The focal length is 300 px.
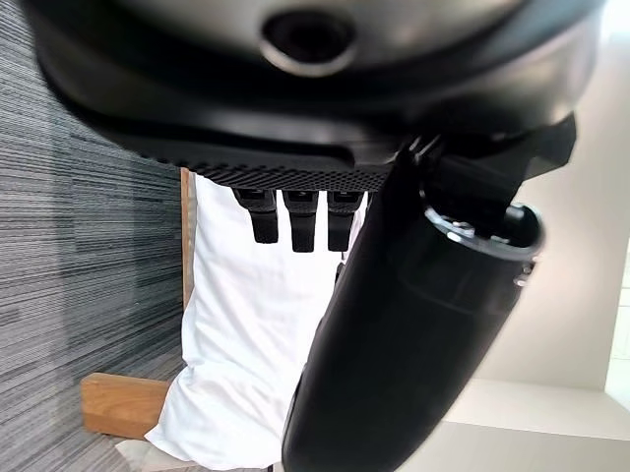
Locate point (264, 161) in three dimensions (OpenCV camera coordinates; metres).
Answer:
(-0.015, -0.019, 0.067)

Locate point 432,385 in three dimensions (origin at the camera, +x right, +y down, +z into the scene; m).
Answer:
(0.024, 0.033, 0.070)

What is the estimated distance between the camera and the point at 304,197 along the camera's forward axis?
5.48 inches

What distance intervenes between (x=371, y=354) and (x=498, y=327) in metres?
0.03

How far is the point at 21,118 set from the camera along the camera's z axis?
2.053ft

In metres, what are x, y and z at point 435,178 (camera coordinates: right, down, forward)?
(0.022, -0.014, 0.062)

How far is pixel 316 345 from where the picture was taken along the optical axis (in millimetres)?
83

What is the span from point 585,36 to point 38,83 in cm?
97.9

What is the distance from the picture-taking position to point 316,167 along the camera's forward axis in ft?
0.23

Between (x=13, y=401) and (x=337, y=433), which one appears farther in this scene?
(x=13, y=401)

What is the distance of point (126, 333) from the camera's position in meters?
0.90

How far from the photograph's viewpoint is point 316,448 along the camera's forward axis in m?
0.09

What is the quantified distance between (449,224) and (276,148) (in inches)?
1.51

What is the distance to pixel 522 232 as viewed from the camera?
0.07 m

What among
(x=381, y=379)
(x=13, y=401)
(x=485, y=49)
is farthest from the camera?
(x=13, y=401)

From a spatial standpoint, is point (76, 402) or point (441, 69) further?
point (76, 402)

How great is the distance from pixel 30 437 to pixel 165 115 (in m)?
0.99

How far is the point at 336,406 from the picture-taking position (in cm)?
7.9

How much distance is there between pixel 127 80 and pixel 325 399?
82 millimetres

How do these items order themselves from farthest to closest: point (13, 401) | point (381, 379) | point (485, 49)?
point (13, 401) → point (381, 379) → point (485, 49)

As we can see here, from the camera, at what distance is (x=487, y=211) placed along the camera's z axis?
6.4cm

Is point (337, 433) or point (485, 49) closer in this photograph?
point (485, 49)

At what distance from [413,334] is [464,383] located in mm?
20
